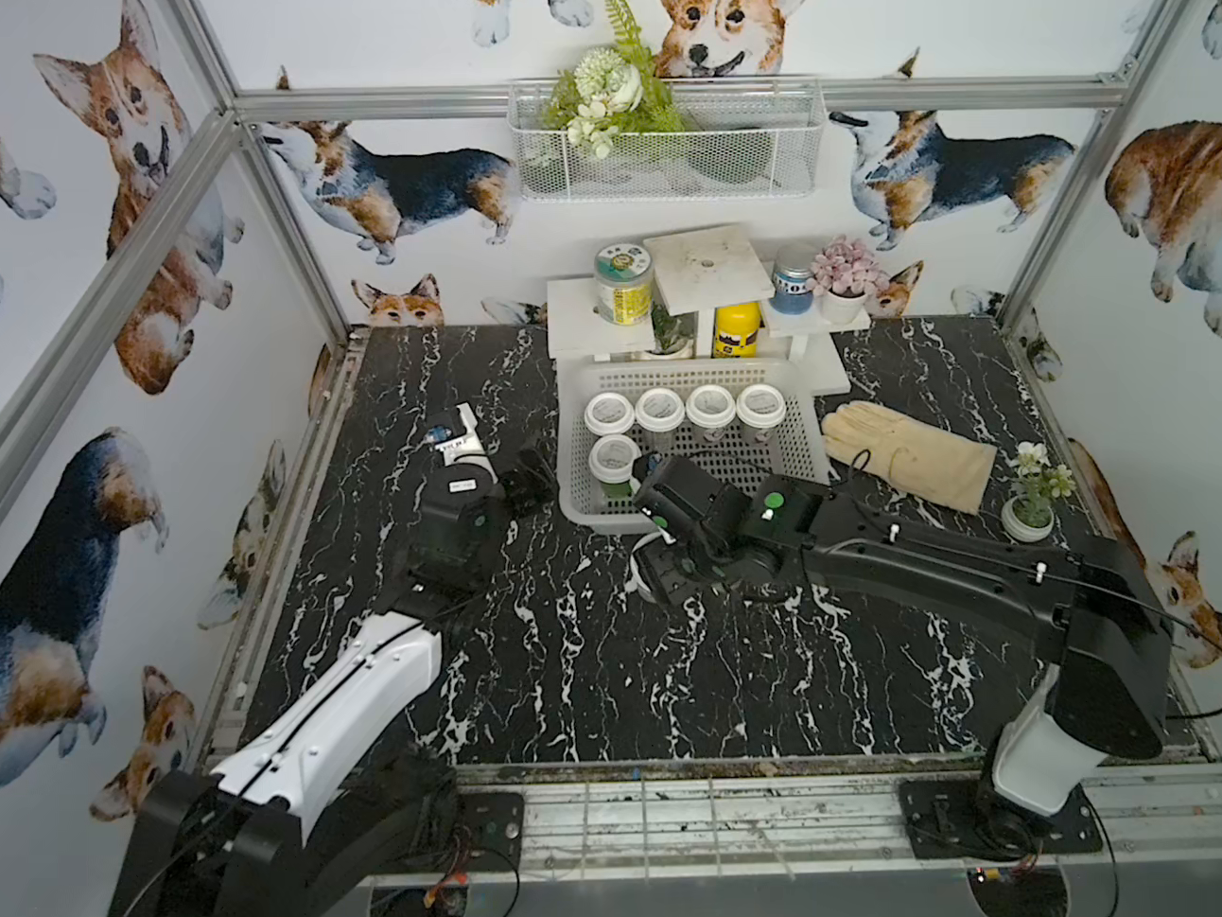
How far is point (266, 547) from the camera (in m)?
1.030
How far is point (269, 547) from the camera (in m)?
1.030
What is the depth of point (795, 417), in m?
1.011
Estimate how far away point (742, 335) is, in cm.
110.3
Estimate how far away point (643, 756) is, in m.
0.804
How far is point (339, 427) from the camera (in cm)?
111.9
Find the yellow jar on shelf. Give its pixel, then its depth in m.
(737, 329), 1.099 m
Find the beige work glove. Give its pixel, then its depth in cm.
(891, 441), 107.7 cm
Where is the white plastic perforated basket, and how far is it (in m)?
(798, 452), 0.987 m
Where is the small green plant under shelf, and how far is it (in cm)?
(671, 331), 112.4 cm
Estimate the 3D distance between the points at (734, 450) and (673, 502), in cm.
46.4
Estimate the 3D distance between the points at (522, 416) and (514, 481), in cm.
38.7
